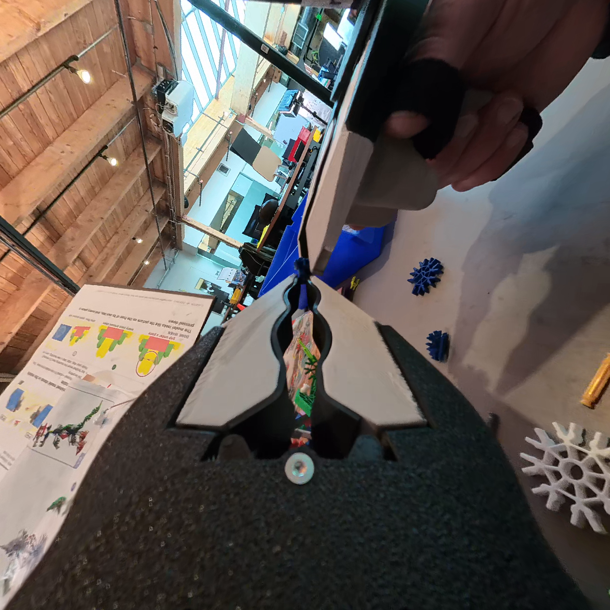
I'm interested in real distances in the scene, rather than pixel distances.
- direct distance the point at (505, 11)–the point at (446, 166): 6 cm
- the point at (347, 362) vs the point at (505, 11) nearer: the point at (347, 362)
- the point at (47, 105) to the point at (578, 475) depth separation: 271 cm
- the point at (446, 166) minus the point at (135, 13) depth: -310 cm
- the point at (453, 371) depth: 18 cm
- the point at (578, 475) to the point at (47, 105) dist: 461 cm
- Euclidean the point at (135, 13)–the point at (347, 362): 535 cm
